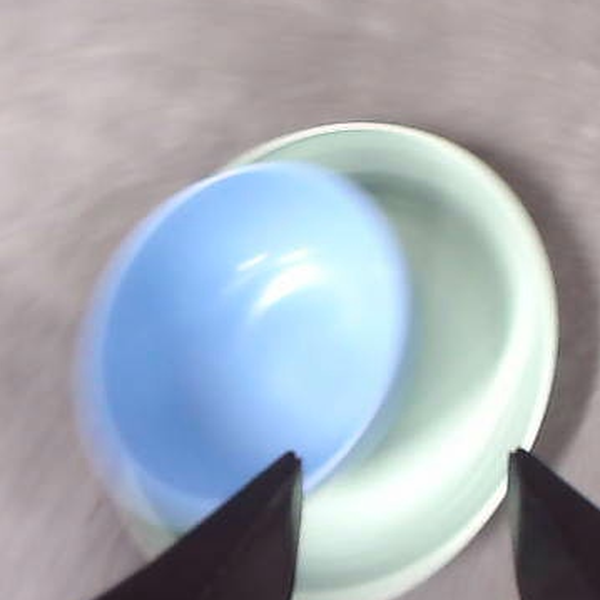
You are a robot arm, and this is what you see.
Q: My fingers vs the bowl at [246, 331]: how far apart, left to right?
A: 6.8 cm to the left.
Q: Do I correct left or right to get aligned with the plate at [480, 331]?
A: Right.
